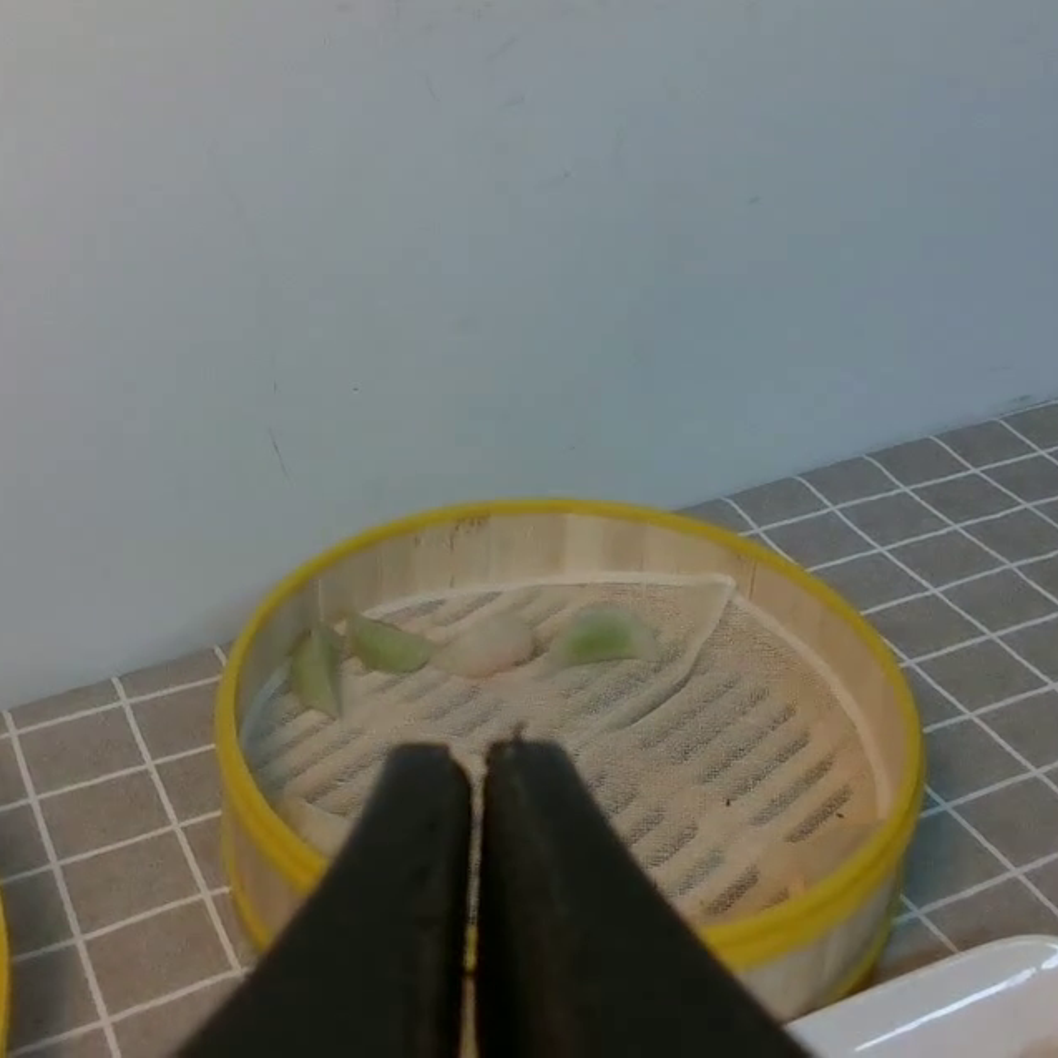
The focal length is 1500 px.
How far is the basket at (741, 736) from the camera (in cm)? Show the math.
Real span ≈ 25.2 cm
Edges: (219, 695), (918, 790)
Apparent span = √((918 - 219)² + (790 - 695)²) = 705 px
Distance = focal length × real span / apparent span = 1500 × 25.2 / 705 = 53.6 cm
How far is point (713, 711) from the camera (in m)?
0.603
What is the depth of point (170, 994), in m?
0.524
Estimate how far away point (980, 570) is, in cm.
77.1
